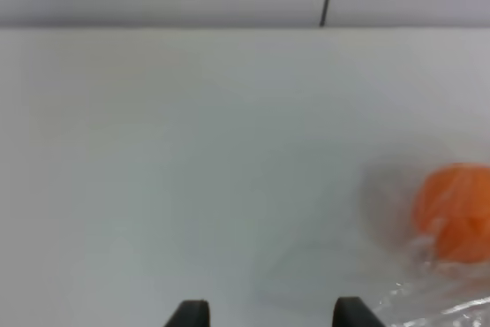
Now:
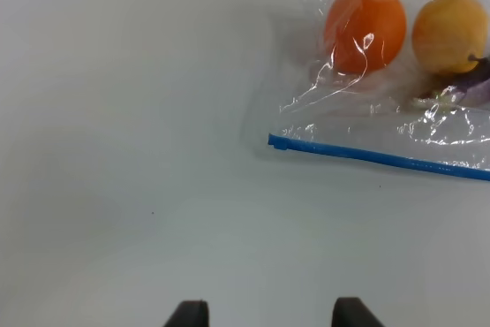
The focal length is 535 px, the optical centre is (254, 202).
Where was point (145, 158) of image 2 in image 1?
out of view
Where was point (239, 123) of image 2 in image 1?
out of view
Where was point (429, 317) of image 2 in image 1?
out of view
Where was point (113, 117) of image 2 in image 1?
out of view
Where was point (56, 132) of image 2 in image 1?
out of view
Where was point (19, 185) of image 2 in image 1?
out of view
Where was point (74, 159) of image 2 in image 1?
out of view
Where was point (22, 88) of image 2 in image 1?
out of view
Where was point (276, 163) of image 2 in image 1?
out of view
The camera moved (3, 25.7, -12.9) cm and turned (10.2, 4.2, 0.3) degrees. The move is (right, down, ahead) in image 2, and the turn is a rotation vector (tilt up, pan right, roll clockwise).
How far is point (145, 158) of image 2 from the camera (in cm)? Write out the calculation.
In image 1: out of view, so can't triangulate
Depth by eye ~ 39.9 cm
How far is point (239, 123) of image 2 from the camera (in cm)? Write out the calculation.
In image 1: out of view, so can't triangulate
Depth by eye ~ 41.5 cm
